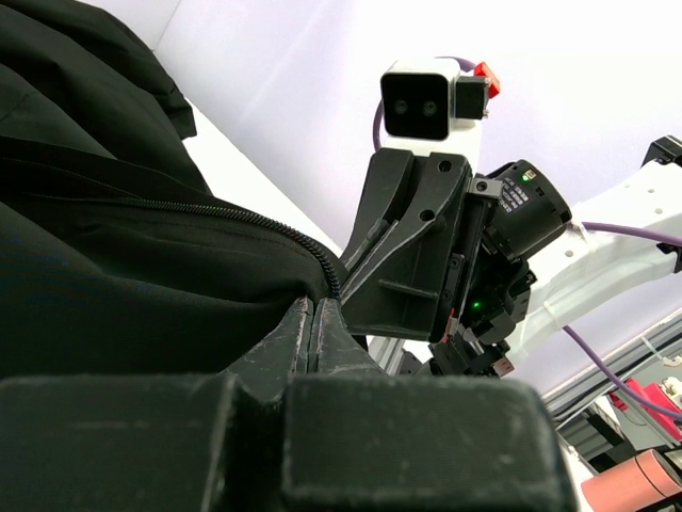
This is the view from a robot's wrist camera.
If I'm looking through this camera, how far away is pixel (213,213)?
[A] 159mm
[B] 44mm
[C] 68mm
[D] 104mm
A
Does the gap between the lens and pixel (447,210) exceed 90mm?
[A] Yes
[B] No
A
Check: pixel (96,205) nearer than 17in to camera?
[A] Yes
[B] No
A
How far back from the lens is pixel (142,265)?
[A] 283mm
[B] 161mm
B
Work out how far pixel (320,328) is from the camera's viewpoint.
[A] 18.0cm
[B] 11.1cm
B
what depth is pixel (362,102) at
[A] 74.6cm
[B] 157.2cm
A
